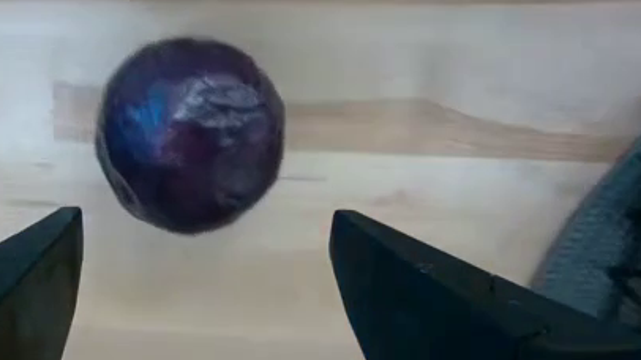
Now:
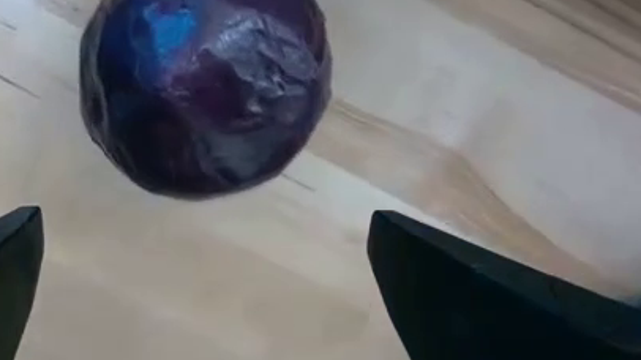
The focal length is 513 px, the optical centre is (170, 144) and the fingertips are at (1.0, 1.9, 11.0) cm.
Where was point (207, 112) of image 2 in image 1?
[197, 160]
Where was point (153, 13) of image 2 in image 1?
[131, 110]
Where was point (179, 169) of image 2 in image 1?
[200, 207]
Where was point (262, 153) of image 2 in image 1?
[251, 170]
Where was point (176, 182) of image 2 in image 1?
[202, 218]
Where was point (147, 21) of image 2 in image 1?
[130, 117]
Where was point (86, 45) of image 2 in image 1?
[99, 152]
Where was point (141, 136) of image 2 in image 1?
[163, 197]
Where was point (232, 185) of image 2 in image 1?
[242, 202]
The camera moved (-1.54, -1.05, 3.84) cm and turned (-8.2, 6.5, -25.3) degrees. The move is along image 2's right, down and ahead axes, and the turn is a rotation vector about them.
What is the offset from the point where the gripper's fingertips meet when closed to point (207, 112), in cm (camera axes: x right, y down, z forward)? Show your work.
Match in image 1: (197, 160)
Lens distortion: small
With the camera's turn undone = (197, 160) rotated by (8.2, -6.5, 25.3) degrees = (147, 86)
Disparity in x = 147 - 207 = -60 px
Pixels from centre = 147 - 170 = -23 px
Depth = (focal length · move right - pixels from centre · move ahead) / disparity = (513 · (-1.54) - (-23) · 3.84) / (-60) = (-790.02 - (-88.32)) / (-60) = -701.7 / (-60) = 11.7 cm
Right of the camera = (x - centre x) · depth / focal length = (207 - 170) · 11.7 / 513 = 0.8 cm
Down from the camera = (y - centre y) · depth / focal length = (112 - 144) · 11.7 / 513 = -0.7 cm
Offset = (right, down, depth) - fingertips = (0.8, -0.7, 11.7) - (1.0, 1.9, 11.0) = (-0.2, -2.6, 0.7) cm
Would the fingertips close on that exact spot? no
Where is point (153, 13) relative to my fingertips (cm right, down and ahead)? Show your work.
Match in image 1: (131, 110)
Lens distortion: small
With the camera's turn undone = (131, 110) rotated by (8.2, -6.5, 25.3) degrees = (107, 9)
Disparity in x = 107 - 153 = -46 px
Pixels from centre = 107 - 170 = -63 px
Depth = (focal length · move right - pixels from centre · move ahead) / disparity = (513 · (-1.54) - (-63) · 3.84) / (-46) = (-790.02 - (-241.92)) / (-46) = -548.1 / (-46) = 11.9 cm
Right of the camera = (x - centre x) · depth / focal length = (153 - 170) · 11.9 / 513 = -0.4 cm
Down from the camera = (y - centre y) · depth / focal length = (13 - 144) · 11.9 / 513 = -3.0 cm
Offset = (right, down, depth) - fingertips = (-0.4, -3.0, 11.9) - (1.0, 1.9, 11.0) = (-1.4, -4.9, 0.9) cm
Would the fingertips close on that exact spot? no
